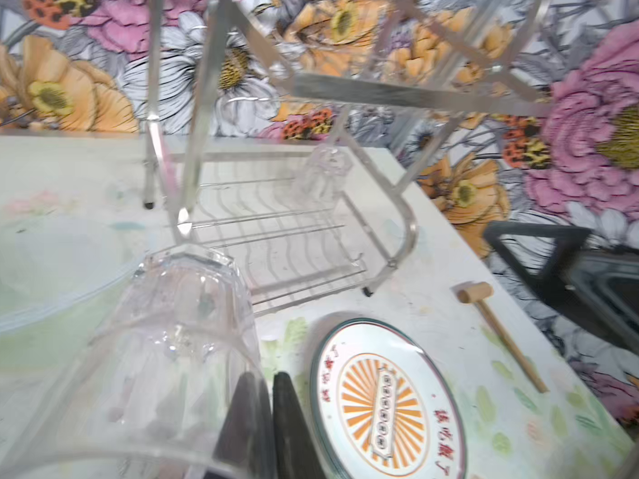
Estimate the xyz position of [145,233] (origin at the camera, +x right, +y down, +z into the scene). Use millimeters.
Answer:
(-254, -7, 407)

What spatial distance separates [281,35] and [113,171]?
0.380m

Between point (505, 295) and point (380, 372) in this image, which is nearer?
point (380, 372)

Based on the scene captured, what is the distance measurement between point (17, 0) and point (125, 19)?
0.430 ft

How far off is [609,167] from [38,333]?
35.97 inches

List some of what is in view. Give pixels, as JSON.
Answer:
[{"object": "held glass", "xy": [179, 334]}]

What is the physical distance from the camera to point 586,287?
0.643 ft

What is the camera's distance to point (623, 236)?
2.126 ft

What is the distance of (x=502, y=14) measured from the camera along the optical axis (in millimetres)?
730

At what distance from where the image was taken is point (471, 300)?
62.7 cm

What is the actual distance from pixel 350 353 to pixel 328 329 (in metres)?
0.046

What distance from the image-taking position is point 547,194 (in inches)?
28.23

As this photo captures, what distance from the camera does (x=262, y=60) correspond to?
140 millimetres

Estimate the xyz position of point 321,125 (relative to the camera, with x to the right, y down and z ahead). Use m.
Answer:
(0.000, -0.274, 0.778)

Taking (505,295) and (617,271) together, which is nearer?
(617,271)

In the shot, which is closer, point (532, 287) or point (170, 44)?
point (532, 287)

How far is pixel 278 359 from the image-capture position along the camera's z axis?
1.305ft

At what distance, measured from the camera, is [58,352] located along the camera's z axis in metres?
0.285
